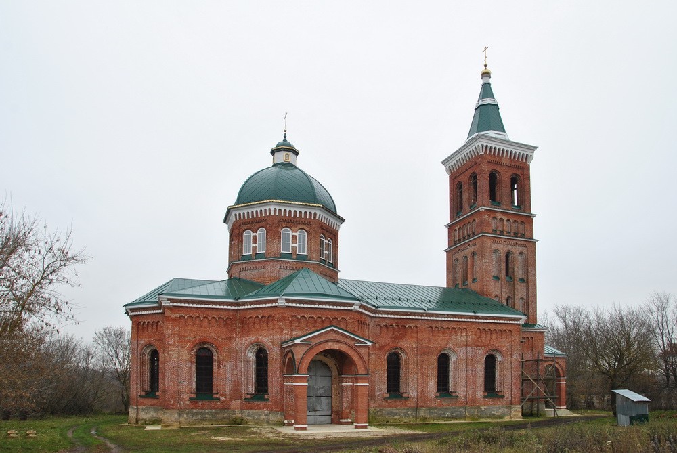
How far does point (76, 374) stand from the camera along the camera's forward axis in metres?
44.8

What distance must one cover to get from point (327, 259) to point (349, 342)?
9.00 metres

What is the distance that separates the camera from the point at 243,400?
2748 cm

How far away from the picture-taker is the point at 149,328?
94.7ft

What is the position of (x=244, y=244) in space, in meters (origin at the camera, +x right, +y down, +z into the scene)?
(-5.37, 1.00, 33.38)

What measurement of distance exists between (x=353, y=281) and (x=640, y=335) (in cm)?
2065

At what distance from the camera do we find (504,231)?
1515 inches

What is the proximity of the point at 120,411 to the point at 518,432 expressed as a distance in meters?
31.7

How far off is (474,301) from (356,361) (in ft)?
37.9

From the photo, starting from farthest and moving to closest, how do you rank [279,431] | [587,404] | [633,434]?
[587,404] > [279,431] > [633,434]

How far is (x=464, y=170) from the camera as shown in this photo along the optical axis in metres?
41.0

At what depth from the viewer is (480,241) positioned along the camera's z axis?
3781 cm

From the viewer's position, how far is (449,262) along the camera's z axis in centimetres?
4184

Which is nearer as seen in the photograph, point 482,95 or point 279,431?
point 279,431

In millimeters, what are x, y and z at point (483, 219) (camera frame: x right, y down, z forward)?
(9336, -437, 37938)

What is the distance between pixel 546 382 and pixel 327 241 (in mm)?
16822

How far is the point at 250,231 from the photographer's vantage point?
1309 inches

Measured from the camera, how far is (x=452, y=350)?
107 feet

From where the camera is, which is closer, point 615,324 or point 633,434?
point 633,434

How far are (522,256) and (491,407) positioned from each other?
10.8 meters

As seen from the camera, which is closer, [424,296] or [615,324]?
[424,296]

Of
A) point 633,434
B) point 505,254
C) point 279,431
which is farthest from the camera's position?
point 505,254

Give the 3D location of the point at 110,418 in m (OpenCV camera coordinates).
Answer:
(-13.27, 11.20, 34.22)
